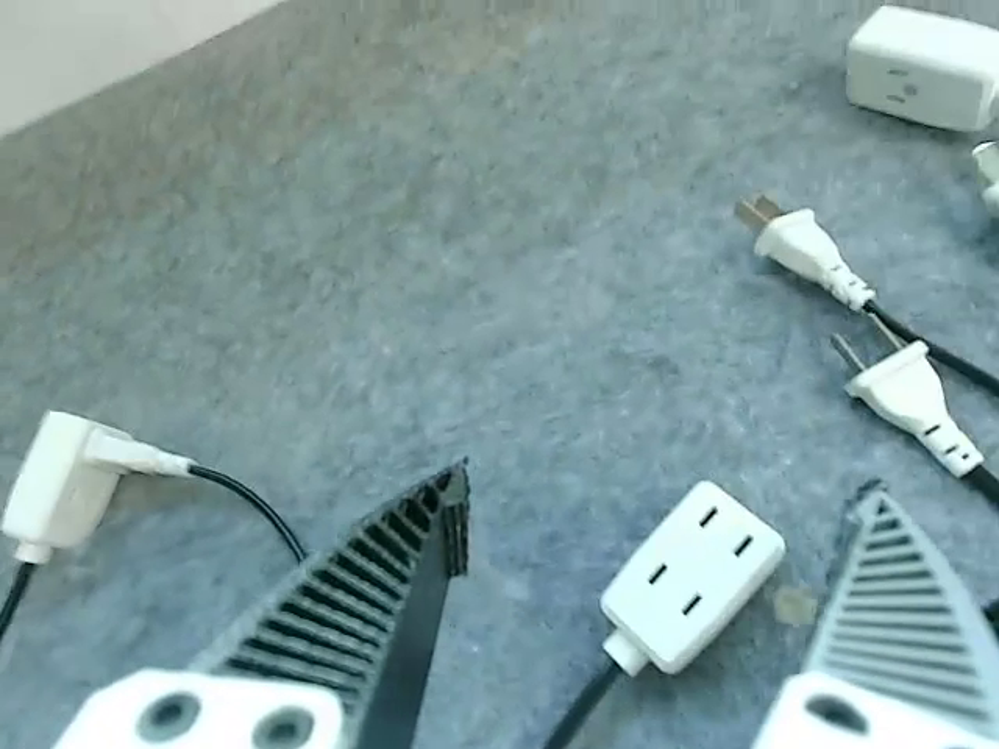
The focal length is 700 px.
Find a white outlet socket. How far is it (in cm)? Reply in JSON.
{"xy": [687, 579], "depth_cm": 19.6}
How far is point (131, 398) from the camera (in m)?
0.31
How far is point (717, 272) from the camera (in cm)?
25.6
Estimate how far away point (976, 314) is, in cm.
22.2
